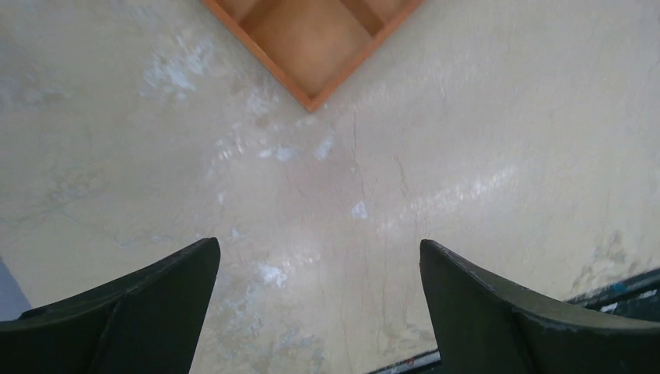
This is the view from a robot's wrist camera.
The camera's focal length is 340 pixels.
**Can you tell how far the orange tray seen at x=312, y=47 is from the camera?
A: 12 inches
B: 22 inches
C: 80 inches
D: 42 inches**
A

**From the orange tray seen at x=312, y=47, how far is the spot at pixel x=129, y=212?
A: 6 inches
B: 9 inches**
B

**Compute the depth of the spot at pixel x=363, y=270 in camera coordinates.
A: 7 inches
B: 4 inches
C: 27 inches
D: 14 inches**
D

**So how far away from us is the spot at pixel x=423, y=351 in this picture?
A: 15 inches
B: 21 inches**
A

